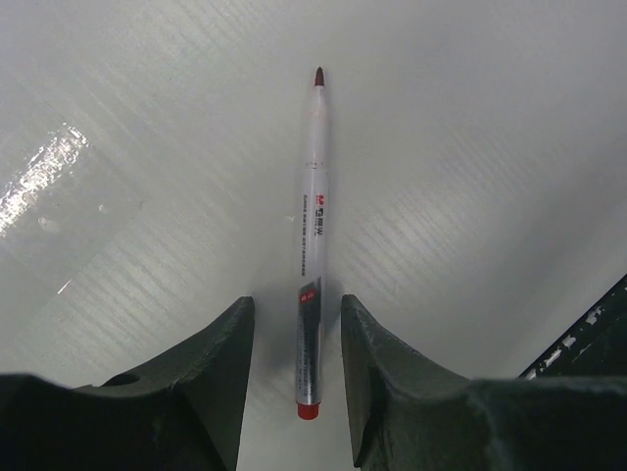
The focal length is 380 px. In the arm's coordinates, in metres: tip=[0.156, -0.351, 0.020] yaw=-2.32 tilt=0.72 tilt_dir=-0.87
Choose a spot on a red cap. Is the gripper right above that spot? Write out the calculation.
Red cap: pixel (308, 411)
Where the gripper would land: (296, 301)
Gap right in the image ≈ 0.005 m
Gap up in the image ≈ -0.046 m
Image right, in the arm's axes = (cos(yaw), sin(yaw)) = (cos(-2.32), sin(-2.32)) = (-0.681, -0.732)
Image up, in the arm's axes = (-sin(yaw), cos(yaw)) = (0.732, -0.681)
Move = gap right × image right + gap up × image up = 0.005 × (-0.681, -0.732) + (-0.046) × (0.732, -0.681) = (-0.037, 0.028) m
Target = tip + move = (0.156, -0.351) + (-0.037, 0.028) = (0.119, -0.323) m
Length of the move = √((-0.037)² + 0.028²) = 0.046 m
Lined up (within 0.02 m)? 0.046 ≥ 0.02, so no
